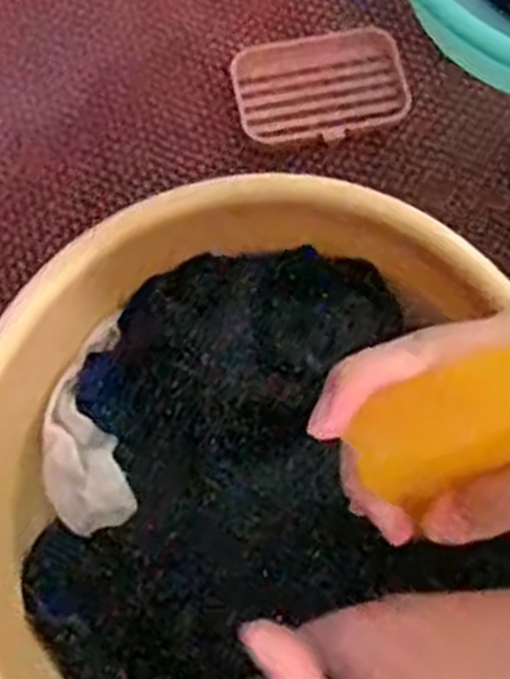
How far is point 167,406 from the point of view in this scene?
0.65 m

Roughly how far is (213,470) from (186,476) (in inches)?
0.66

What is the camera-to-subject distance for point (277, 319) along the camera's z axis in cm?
66.0

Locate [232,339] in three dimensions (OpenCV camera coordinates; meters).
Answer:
(-0.014, -0.002, 0.660)

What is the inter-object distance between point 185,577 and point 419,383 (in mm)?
372

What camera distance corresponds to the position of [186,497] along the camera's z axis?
639mm

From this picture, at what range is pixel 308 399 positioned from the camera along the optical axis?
2.142 ft

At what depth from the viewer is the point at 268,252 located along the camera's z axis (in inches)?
26.08

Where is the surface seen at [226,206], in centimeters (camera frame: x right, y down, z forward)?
(-1.8, -8.6, 63.4)

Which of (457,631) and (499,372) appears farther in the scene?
(457,631)

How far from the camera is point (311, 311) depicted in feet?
2.16

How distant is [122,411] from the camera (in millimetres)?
649

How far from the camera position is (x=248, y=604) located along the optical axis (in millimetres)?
620

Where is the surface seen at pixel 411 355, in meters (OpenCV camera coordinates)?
(0.046, 0.004, 0.292)

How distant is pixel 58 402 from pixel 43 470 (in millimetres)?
41

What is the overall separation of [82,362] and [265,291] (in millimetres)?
126

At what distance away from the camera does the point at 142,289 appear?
665 mm

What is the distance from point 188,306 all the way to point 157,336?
0.03 m

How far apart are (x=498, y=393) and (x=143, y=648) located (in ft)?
1.28
